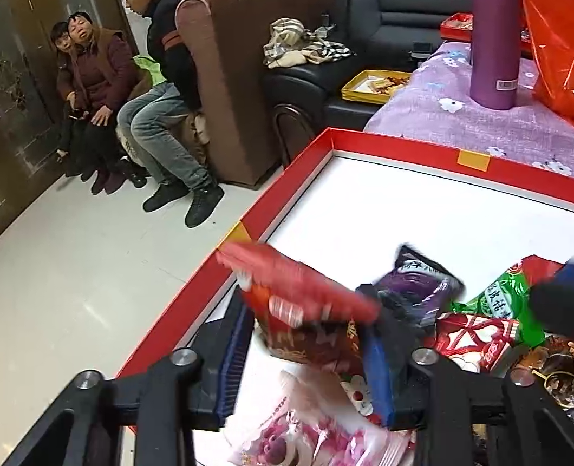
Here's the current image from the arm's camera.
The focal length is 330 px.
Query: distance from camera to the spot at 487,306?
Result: 5.4 in.
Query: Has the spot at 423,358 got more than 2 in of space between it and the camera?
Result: Yes.
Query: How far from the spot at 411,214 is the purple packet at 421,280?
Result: 3.1 in.
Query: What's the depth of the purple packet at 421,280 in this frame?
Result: 6.2 in.
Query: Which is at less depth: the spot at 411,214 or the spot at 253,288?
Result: The spot at 253,288.
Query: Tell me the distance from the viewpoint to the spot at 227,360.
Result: 3.1 in.
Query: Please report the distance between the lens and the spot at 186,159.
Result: 57.7 in.
